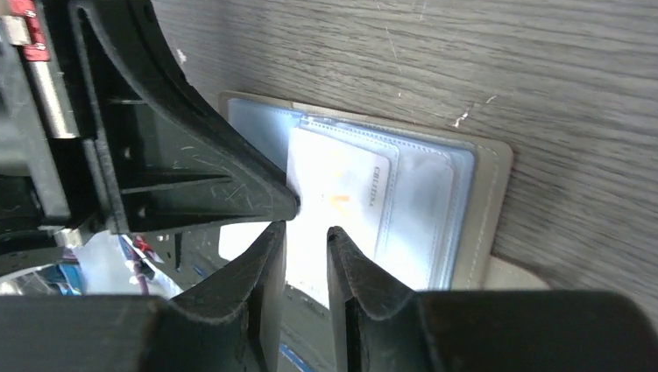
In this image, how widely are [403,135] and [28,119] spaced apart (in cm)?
14.0

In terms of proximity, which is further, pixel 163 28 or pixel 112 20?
pixel 163 28

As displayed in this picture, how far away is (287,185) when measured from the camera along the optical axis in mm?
190

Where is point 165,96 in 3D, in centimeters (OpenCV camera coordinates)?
(-6.7, -3.7, 15.2)

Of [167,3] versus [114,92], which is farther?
[167,3]

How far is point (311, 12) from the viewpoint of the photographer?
0.166 metres

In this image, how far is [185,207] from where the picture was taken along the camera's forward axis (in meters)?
0.180

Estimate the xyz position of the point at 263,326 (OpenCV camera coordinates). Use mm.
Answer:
(-15, 32, 84)

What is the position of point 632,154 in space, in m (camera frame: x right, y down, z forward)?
(0.083, -0.009, 0.107)

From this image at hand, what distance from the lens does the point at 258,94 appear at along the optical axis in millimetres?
203

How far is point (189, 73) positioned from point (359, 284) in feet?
0.688

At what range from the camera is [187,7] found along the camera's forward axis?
0.226m

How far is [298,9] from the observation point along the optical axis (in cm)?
17.0

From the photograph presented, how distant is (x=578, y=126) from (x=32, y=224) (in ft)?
1.098

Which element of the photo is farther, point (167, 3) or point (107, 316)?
point (167, 3)

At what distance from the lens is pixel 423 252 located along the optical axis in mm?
154

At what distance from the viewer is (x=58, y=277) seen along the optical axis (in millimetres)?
649

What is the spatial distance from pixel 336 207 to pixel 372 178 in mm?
24

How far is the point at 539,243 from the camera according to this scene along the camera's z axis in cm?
12.9

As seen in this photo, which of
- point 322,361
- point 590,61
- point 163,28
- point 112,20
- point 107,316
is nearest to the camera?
point 107,316

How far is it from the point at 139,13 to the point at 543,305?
0.180 meters

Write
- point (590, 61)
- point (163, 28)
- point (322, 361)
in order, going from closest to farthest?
point (590, 61) → point (322, 361) → point (163, 28)

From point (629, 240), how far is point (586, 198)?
1.6cm
